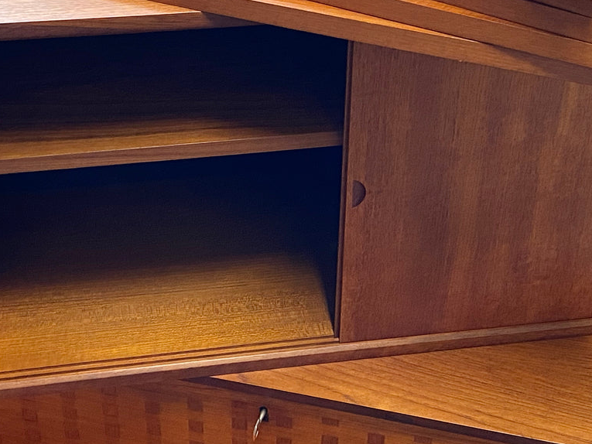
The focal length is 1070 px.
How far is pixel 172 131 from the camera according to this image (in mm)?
904

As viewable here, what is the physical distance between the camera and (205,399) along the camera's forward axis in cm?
106

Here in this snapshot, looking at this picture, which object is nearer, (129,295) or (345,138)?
(345,138)

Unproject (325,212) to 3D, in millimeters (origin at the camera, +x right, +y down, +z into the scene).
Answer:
(32, -11, 1182)

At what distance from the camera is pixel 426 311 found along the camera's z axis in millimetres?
1029

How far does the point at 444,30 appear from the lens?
0.79m

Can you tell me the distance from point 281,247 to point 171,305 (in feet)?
0.45

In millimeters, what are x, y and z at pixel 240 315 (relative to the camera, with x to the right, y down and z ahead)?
(-55, 92, 1059)

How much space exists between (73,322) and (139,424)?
0.13 metres

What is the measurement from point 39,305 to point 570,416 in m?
0.53

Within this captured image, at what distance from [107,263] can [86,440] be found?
0.62 feet

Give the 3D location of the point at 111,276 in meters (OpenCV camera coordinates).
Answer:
(-0.19, 0.06, 1.10)

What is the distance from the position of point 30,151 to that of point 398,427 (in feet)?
1.42

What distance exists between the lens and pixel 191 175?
4.05ft

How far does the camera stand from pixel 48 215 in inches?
46.4

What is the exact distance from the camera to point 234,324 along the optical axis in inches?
41.3

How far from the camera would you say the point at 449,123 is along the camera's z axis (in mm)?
902

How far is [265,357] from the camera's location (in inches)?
40.3

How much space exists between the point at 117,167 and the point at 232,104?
1.17 feet

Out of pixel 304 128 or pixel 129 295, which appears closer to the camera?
pixel 304 128

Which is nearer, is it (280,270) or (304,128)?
(304,128)
